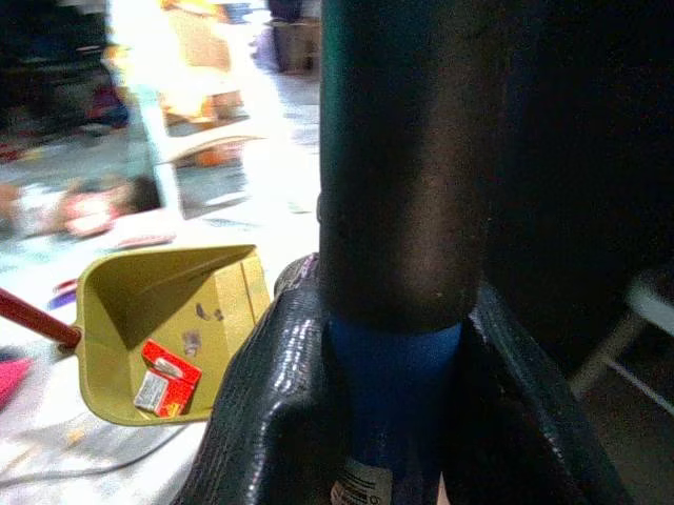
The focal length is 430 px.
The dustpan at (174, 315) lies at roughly 73.0cm from the camera.
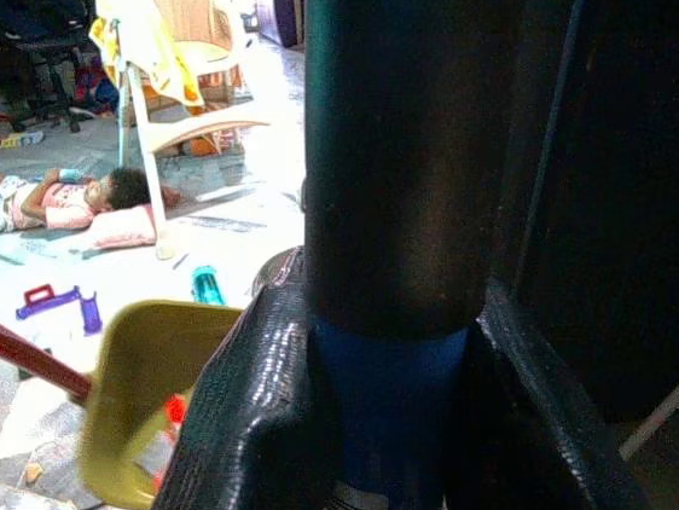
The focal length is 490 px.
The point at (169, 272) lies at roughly 147.5cm from the camera.
